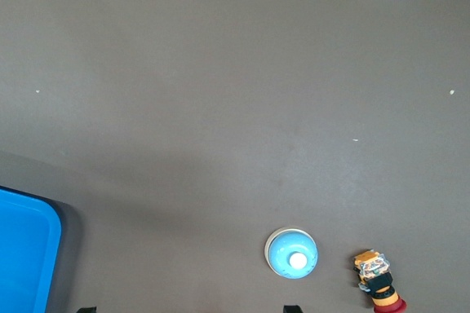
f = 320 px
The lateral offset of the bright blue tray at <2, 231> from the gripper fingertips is 0.261 m left.
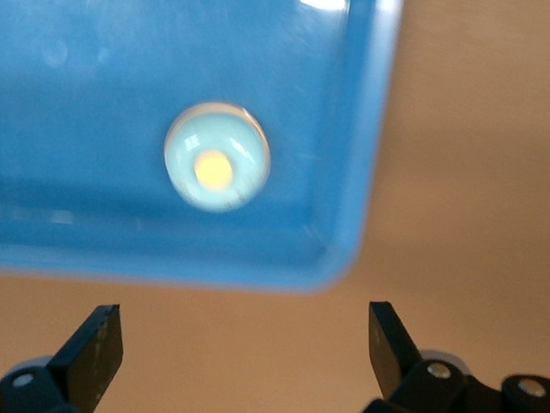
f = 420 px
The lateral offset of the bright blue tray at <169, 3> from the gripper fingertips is 0.050 m left.
